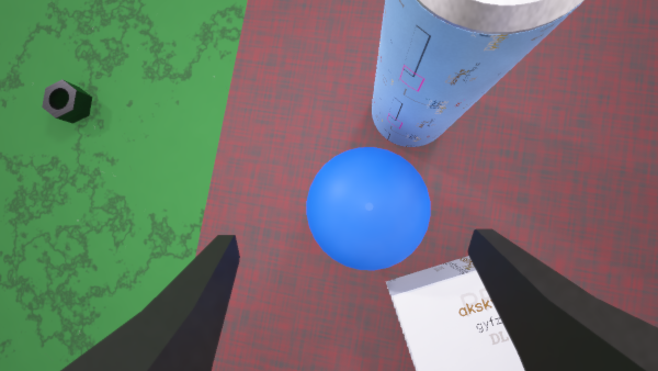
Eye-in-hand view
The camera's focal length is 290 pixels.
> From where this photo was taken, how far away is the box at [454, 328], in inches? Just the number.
6.1
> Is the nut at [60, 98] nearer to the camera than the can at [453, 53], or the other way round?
can
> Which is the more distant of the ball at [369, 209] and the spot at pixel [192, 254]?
spot at pixel [192, 254]
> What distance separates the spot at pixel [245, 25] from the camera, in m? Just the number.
0.221
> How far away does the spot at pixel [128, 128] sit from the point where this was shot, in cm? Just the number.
22.3
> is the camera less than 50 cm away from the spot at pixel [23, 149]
Yep.
